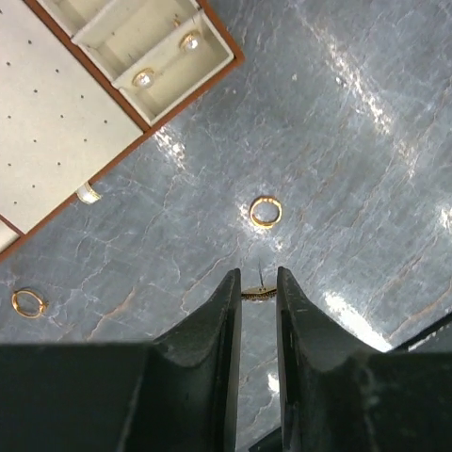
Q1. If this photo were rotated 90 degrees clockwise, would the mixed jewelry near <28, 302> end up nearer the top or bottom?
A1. Top.

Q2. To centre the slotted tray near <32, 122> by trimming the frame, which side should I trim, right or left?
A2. Right.

